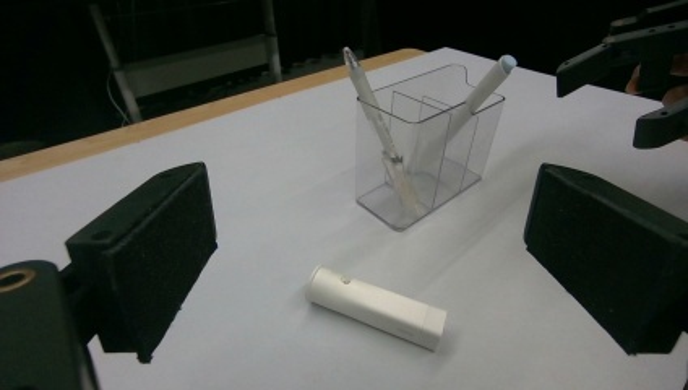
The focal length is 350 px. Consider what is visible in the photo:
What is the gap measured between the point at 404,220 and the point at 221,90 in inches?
87.73

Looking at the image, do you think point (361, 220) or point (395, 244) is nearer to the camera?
point (395, 244)

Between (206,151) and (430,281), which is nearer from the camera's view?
(430,281)

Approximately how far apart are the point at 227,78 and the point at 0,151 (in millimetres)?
1198

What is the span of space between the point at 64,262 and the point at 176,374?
15.1cm

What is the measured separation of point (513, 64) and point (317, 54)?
8.728ft

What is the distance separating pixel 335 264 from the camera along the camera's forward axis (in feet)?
0.906

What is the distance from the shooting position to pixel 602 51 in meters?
0.252

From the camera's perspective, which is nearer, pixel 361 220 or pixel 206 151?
pixel 361 220

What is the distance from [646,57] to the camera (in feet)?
0.812

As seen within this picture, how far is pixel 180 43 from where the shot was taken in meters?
1.931

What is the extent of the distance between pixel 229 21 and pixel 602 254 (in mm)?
2351

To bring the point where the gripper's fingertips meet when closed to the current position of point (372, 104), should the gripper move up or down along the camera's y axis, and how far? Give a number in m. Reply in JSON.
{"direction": "up", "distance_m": 0.071}

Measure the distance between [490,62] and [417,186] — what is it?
0.483m

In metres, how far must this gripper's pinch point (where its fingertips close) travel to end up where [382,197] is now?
0.194

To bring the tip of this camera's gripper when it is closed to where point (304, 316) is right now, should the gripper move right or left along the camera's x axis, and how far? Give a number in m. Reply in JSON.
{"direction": "left", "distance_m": 0.037}

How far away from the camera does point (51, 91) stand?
4.828ft

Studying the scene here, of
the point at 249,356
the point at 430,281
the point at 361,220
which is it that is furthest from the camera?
the point at 361,220

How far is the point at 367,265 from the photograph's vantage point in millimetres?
275

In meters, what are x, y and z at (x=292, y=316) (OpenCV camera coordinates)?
(-0.035, 0.082, 0.240)

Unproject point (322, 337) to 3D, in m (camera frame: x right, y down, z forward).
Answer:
(-0.014, 0.092, 0.228)

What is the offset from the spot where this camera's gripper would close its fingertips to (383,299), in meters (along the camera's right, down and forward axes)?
(0.016, 0.065, 0.115)

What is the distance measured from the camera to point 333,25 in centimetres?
264.9

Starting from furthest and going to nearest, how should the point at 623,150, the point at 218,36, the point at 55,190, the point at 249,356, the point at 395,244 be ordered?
the point at 218,36
the point at 623,150
the point at 55,190
the point at 395,244
the point at 249,356

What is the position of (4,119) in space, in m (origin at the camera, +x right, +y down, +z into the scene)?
(-1.444, -0.322, 1.488)

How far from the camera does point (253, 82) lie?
2352 mm

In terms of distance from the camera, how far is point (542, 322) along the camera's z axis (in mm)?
234
